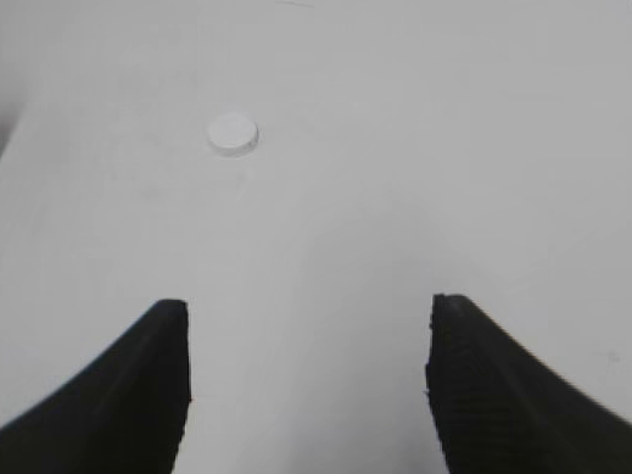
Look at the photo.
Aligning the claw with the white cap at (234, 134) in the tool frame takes 2.1 inches left and 2.4 inches down.
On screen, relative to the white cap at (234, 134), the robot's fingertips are lower.
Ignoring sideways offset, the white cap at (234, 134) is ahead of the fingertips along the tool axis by 13.9 inches.
